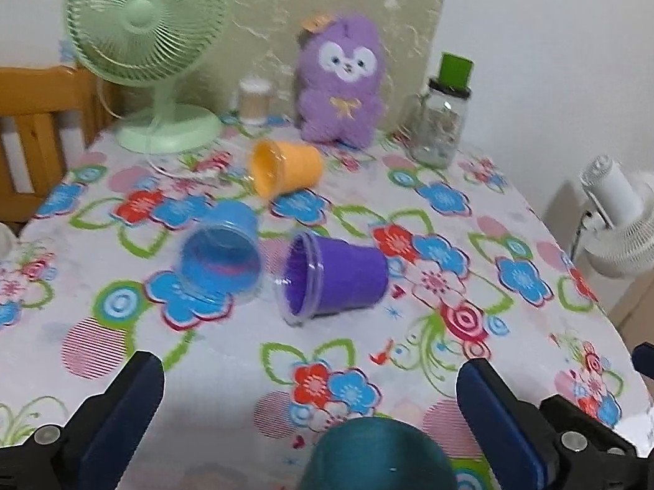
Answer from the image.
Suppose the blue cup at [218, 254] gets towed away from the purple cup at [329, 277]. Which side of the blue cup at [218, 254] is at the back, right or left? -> Right.
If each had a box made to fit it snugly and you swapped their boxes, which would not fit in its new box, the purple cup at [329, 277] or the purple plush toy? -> The purple plush toy.
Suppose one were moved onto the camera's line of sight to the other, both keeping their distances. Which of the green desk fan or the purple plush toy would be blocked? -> The purple plush toy.
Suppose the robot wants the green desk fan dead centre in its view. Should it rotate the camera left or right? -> Left.
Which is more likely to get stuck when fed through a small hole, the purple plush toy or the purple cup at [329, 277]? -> The purple plush toy.
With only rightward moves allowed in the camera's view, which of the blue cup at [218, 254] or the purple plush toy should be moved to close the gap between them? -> The blue cup.
